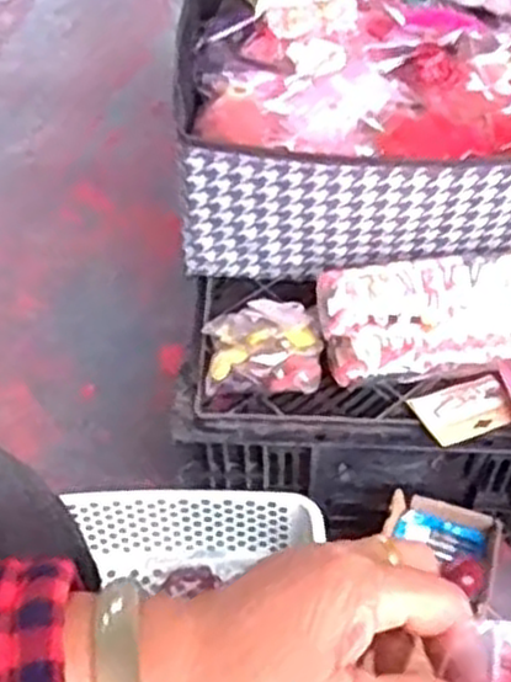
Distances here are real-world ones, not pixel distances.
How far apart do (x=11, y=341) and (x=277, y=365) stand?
47.1cm

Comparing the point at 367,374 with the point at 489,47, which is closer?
the point at 367,374

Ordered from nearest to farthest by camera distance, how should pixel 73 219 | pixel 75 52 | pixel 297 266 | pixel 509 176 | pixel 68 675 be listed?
pixel 68 675, pixel 509 176, pixel 297 266, pixel 73 219, pixel 75 52

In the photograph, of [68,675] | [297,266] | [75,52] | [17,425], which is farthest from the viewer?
[75,52]

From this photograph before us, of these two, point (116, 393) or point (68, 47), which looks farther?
point (68, 47)

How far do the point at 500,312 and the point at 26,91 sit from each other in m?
0.915

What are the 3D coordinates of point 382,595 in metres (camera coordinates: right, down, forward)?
(0.040, 0.081, 0.292)

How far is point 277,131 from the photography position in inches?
31.65

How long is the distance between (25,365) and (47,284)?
0.123 meters

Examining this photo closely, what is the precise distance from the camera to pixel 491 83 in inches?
33.39

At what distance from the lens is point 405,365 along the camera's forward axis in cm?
77.7

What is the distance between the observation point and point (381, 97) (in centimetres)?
80.9

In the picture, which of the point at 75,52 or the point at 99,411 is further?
the point at 75,52

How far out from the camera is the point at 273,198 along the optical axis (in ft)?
2.617

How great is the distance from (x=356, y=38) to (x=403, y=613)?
0.680 m

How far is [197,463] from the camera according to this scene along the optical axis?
83.8 cm

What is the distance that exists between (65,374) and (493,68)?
0.576 metres

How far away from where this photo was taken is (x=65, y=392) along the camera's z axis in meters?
1.100

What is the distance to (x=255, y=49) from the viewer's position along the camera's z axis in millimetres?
884

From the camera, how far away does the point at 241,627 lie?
0.917ft

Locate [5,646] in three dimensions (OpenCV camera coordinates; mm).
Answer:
(-73, 89, 271)

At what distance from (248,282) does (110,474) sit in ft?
0.850

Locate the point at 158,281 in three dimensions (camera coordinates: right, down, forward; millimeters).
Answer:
(-118, -71, 1166)
